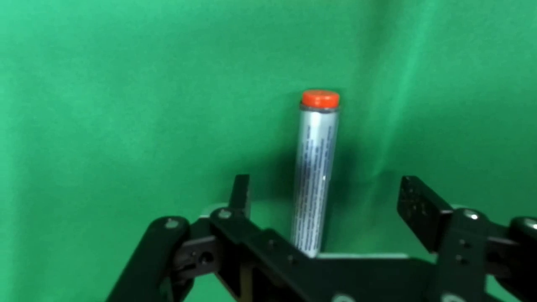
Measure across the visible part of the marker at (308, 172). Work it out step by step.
Physical size ≈ 1.7 cm
Edges: (295, 171), (330, 174)
Size in the image = sqrt((330 - 295)^2 + (174 - 171)^2) = 35 px
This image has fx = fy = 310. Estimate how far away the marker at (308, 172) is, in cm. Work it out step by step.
Depth = focal length * physical size / size in the image = 310 * 1.7 / 35 = 15.1 cm
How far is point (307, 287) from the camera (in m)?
0.073
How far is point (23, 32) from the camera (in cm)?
14.0
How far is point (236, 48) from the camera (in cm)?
14.3
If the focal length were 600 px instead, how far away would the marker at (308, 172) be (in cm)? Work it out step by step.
Depth = focal length * physical size / size in the image = 600 * 1.7 / 35 = 29.1 cm
